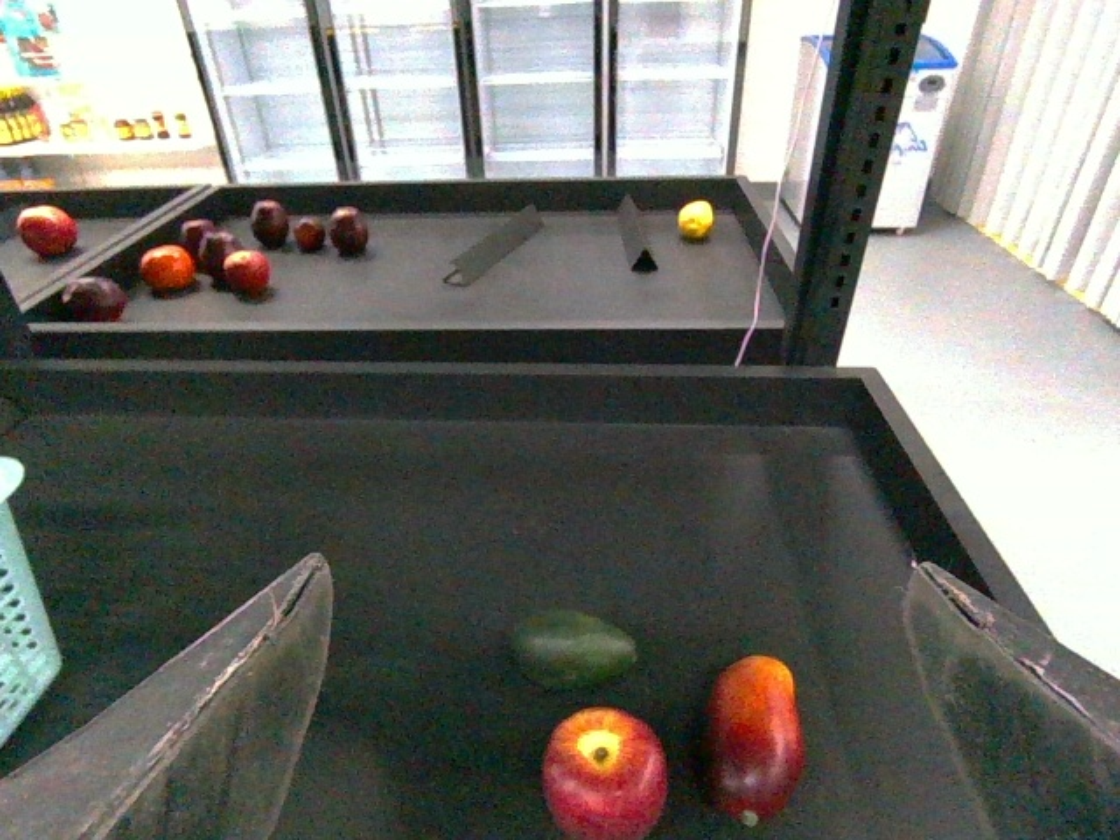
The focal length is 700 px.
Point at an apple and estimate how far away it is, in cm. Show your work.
Pixel: (606, 774)
Edge pixels: (543, 773), (667, 773)
Apparent size = 667 - 543 = 124 px
True size: about 7.8 cm
Depth = focal length * true size / apparent size = 700 * 7.8 / 124 = 44.0 cm
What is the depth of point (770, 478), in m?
0.770
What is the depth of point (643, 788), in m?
0.423
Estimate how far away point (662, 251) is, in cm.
134.9
